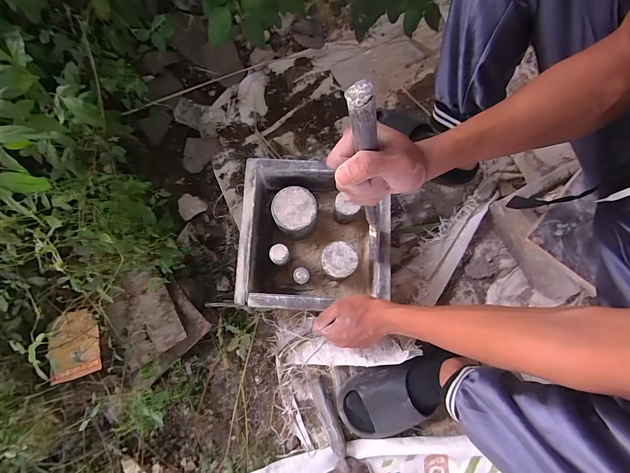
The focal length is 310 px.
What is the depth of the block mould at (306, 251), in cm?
54.8
